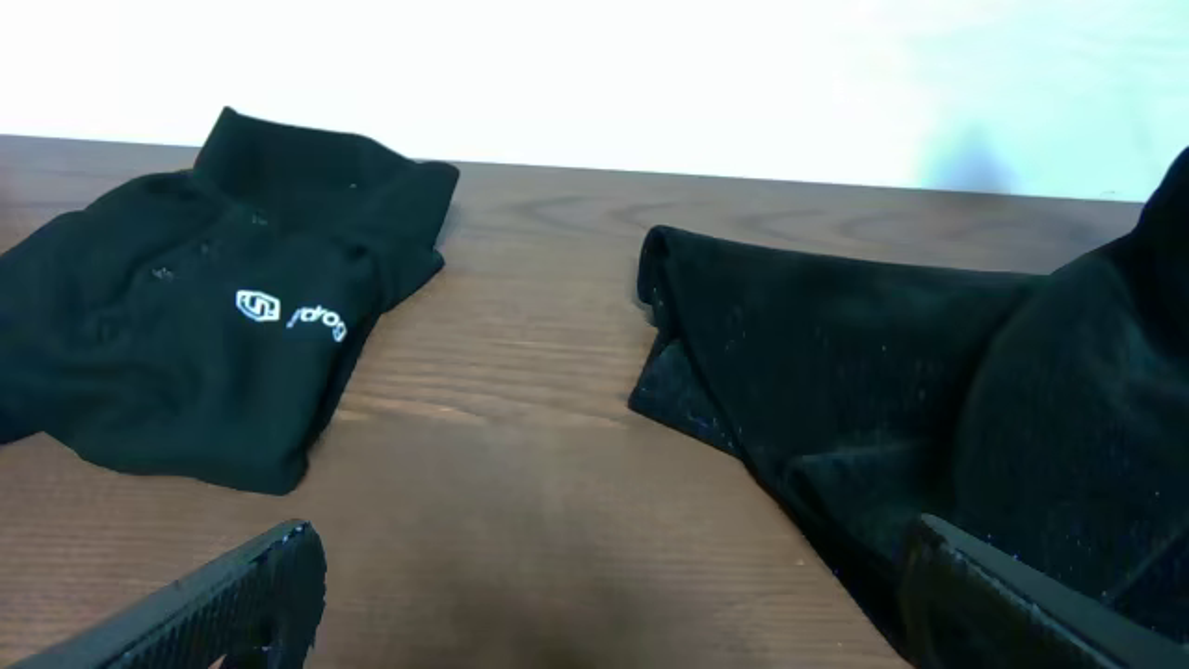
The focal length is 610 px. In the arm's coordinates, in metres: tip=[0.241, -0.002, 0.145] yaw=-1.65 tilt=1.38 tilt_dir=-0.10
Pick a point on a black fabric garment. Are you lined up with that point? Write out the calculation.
Black fabric garment: pixel (195, 298)
Going straight down, the gripper lands: below the image
Gap right in the image ≈ -0.208 m
Gap up in the image ≈ 0.213 m
Image right, in the arm's axes = (cos(yaw), sin(yaw)) = (cos(-1.65), sin(-1.65)) = (-0.079, -0.997)
Image up, in the arm's axes = (-sin(yaw), cos(yaw)) = (0.997, -0.079)
Move = gap right × image right + gap up × image up = -0.208 × (-0.079, -0.997) + 0.213 × (0.997, -0.079) = (0.229, 0.191) m
Target = tip + move = (0.241, -0.002) + (0.229, 0.191) = (0.470, 0.189) m
Distance to move = √(0.229² + 0.191²) = 0.298 m
Lined up (within 0.02 m)? 0.298 ≥ 0.02, so no
